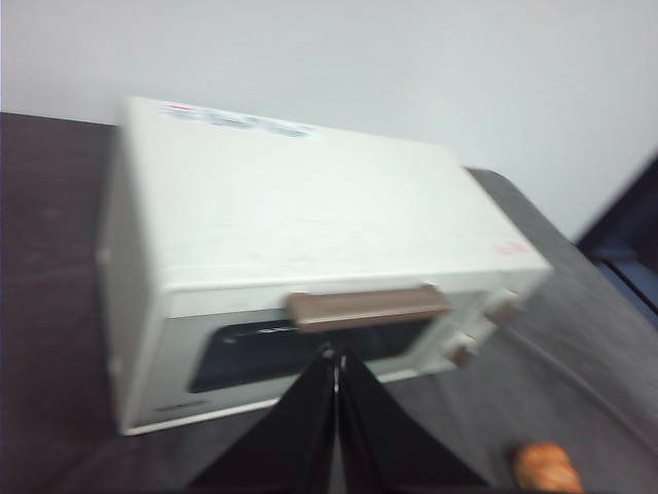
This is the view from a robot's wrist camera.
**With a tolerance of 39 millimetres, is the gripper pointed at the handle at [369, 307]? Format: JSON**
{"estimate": false}

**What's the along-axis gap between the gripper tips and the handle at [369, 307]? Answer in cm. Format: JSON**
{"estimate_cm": 18.6}

